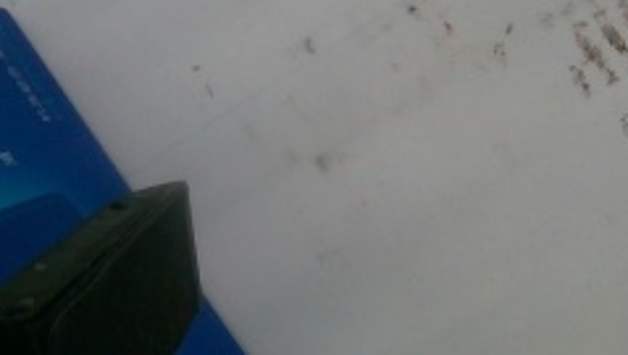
3D dist point (151, 237) to point (24, 201): 139 mm
closer to viewer point (132, 74) vs point (48, 203): point (48, 203)
range to point (442, 256): 252 mm
camera-to-point (448, 138) distance: 244 mm
point (24, 201) depth: 205 mm
